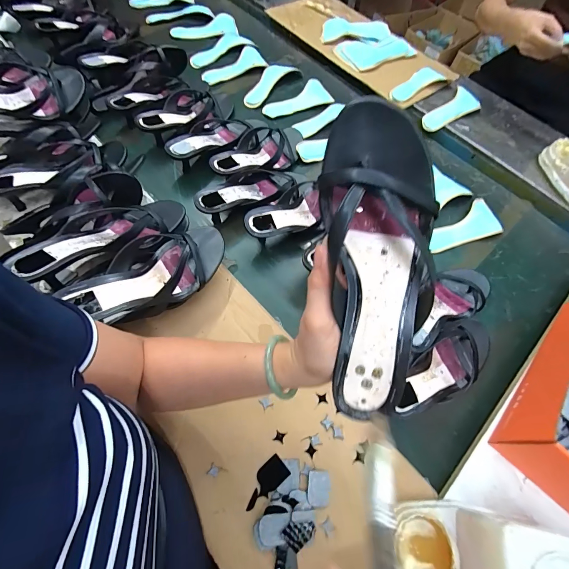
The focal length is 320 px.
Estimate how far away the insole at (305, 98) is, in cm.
77.3
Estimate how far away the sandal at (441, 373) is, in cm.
47.0
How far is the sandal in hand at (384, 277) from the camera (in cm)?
24.7
